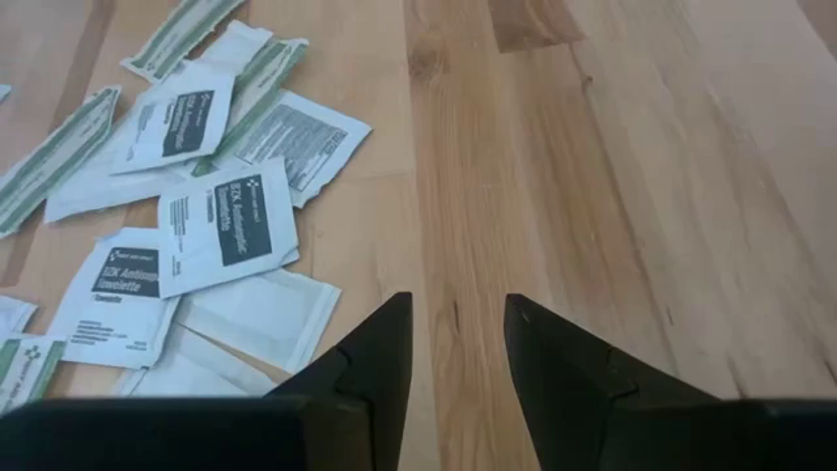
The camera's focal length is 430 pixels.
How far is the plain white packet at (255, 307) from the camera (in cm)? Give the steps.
Actual size ≈ 3.1 cm
Edge pixels: (238, 349), (272, 271)
Size in the image = √((272 - 238)² + (349 - 271)²) = 85 px
Depth = focal length × actual size / size in the image = 430 × 3.1 / 85 = 15.7 cm
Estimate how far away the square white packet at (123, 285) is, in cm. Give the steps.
Actual size ≈ 5.5 cm
Edge pixels: (97, 362), (143, 229)
Size in the image = √((143 - 97)² + (362 - 229)²) = 141 px
Depth = focal length × actual size / size in the image = 430 × 5.5 / 141 = 16.8 cm
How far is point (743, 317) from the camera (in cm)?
13.4
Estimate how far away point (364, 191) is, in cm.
17.4
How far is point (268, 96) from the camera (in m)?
0.204
